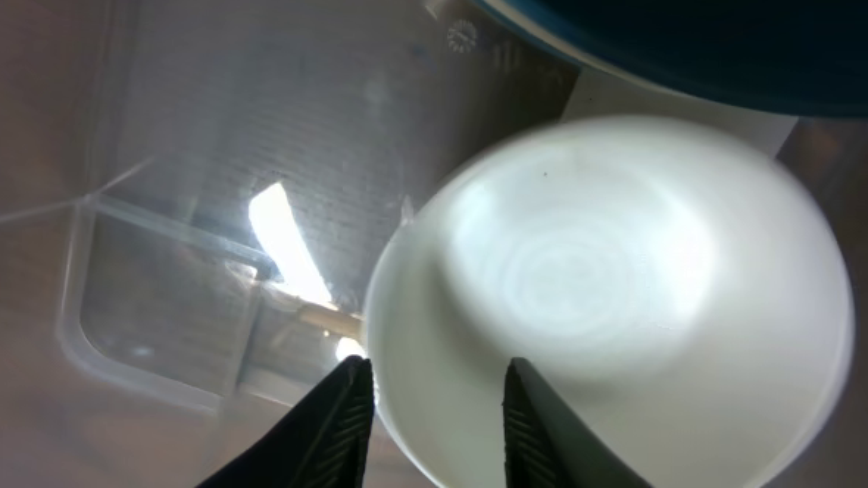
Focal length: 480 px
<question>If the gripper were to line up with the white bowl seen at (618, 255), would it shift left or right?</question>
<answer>right</answer>
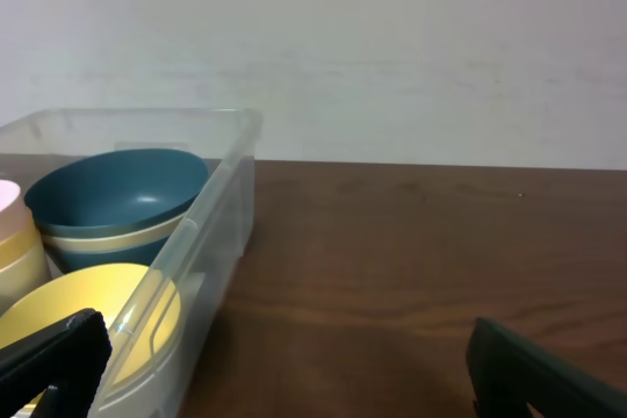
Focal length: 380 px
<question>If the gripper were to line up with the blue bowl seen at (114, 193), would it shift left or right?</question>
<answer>left</answer>
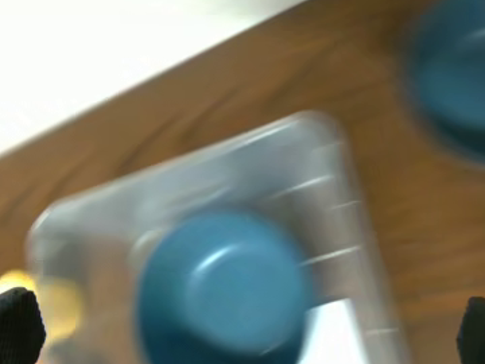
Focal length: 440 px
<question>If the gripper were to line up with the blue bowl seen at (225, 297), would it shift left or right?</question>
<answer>left</answer>
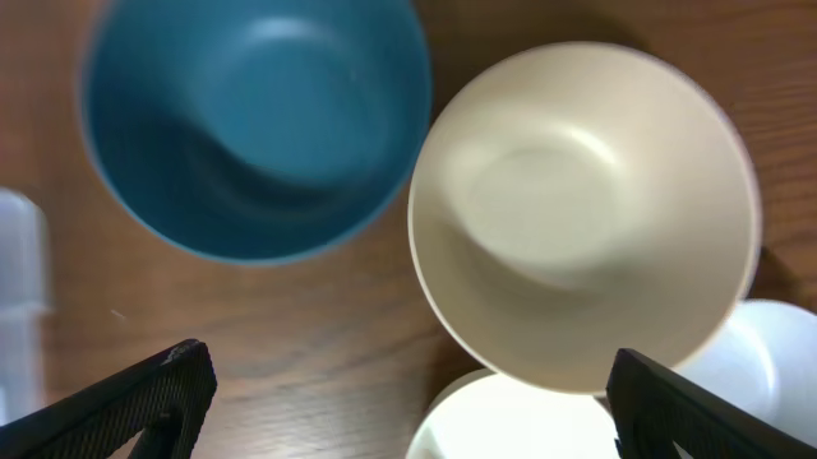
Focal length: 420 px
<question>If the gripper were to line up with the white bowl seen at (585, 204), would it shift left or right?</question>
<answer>right</answer>
